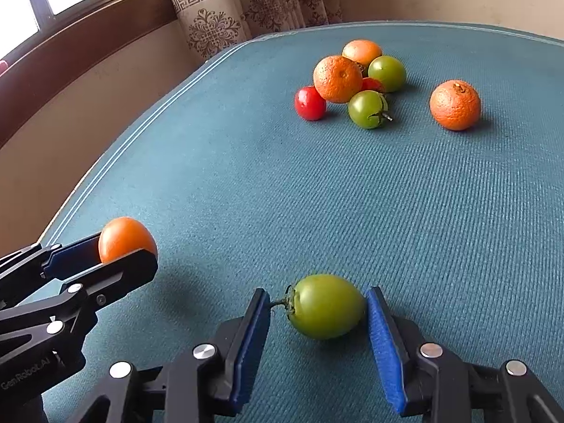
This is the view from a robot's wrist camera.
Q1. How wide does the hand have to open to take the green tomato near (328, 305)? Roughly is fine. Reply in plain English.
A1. 3 cm or so.

